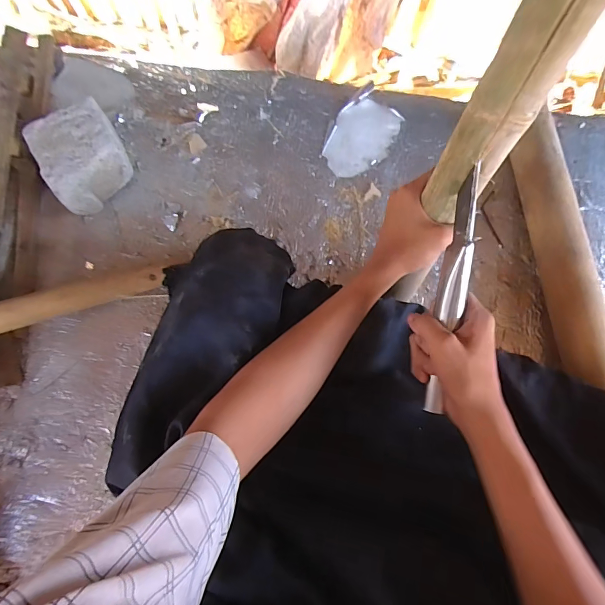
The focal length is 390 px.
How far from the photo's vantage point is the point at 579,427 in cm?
41.6

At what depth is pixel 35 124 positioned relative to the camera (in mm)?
560

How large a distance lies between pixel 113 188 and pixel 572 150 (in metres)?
0.750

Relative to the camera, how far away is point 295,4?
100.4 centimetres

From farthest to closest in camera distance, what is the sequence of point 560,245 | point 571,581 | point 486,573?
1. point 560,245
2. point 486,573
3. point 571,581

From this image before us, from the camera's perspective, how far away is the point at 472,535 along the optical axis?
1.281ft

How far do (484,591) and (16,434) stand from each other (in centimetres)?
58.8

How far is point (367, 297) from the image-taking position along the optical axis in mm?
452

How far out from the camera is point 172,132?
656 millimetres

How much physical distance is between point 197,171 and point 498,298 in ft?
1.720

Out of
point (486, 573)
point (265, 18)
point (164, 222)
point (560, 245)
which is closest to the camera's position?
point (486, 573)

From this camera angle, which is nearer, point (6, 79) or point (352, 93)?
point (6, 79)

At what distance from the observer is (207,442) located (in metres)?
0.336

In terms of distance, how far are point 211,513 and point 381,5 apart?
48.48 inches

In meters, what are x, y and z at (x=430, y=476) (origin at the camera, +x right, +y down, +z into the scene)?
(0.140, 0.190, 0.424)

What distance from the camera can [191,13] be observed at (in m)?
1.370

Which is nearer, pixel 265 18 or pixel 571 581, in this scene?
pixel 571 581

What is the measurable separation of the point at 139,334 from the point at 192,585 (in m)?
0.377

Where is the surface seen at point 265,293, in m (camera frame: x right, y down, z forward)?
(-0.043, -0.010, 0.446)

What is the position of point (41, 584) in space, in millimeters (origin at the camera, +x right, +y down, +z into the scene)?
(-121, 130, 180)

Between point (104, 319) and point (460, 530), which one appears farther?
point (104, 319)

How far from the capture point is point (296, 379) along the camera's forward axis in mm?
404

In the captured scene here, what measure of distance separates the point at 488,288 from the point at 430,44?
107.9cm
